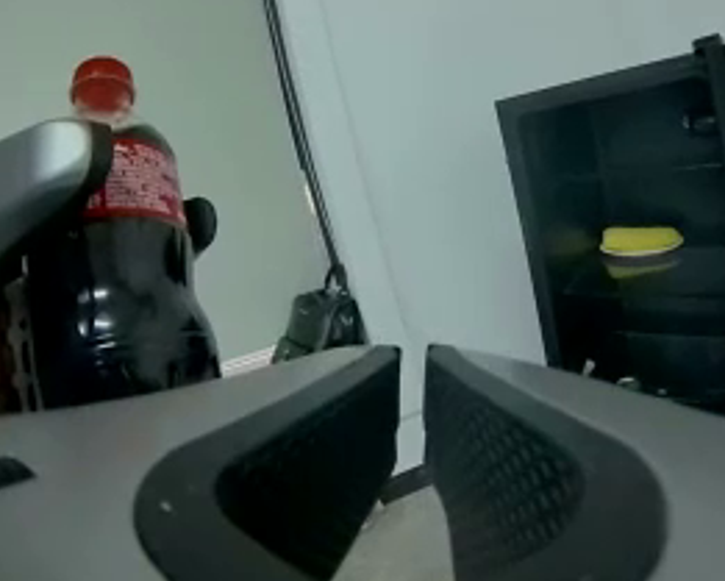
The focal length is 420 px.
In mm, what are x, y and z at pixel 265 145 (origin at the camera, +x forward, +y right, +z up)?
(1213, -304, 421)

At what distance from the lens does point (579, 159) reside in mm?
777

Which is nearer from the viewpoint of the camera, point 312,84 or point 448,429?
point 448,429

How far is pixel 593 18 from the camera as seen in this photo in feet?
3.305

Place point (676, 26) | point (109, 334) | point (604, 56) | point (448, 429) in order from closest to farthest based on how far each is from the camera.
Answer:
point (448, 429), point (109, 334), point (676, 26), point (604, 56)

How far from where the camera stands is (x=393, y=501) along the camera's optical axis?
4.452ft

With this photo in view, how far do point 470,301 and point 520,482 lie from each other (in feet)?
3.721

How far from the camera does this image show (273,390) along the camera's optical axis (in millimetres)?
94

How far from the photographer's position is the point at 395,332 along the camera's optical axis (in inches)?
46.27

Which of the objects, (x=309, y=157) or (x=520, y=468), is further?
(x=309, y=157)

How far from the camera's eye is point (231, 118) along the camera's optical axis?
3.835 feet

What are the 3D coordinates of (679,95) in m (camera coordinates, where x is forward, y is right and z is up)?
(0.479, 0.484, 0.266)

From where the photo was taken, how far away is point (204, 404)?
8.7 centimetres

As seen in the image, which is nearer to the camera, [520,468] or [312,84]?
[520,468]

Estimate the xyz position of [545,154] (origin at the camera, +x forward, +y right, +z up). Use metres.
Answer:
(0.703, 0.342, 0.240)

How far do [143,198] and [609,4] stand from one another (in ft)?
4.979

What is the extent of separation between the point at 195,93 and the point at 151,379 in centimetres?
123.3

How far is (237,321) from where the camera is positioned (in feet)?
4.434

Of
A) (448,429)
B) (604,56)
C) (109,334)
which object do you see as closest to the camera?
(448,429)

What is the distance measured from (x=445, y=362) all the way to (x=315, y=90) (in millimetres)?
998

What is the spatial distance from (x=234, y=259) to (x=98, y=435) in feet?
4.183

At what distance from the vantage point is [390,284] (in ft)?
3.717

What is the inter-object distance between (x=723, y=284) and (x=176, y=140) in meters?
1.429
